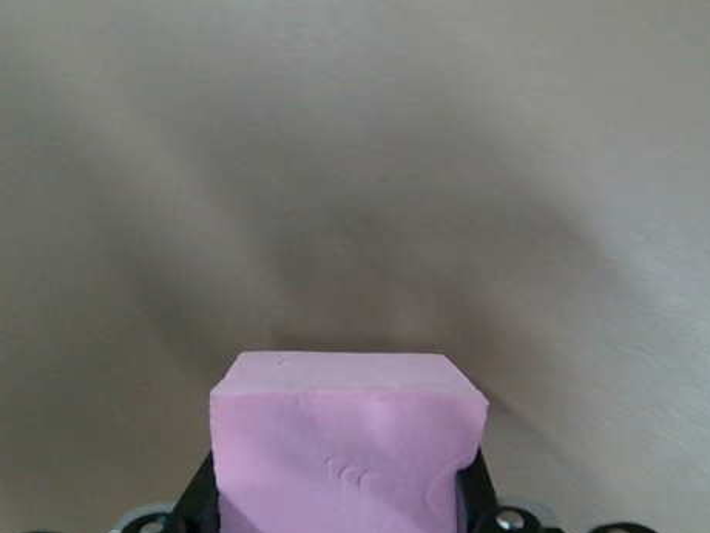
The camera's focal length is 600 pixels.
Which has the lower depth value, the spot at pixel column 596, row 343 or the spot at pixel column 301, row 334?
The spot at pixel column 596, row 343
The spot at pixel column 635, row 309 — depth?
0.192 meters
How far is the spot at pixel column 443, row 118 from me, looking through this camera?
0.209 meters
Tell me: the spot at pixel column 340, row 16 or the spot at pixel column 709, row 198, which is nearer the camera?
The spot at pixel column 709, row 198
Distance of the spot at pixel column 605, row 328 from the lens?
0.195 meters
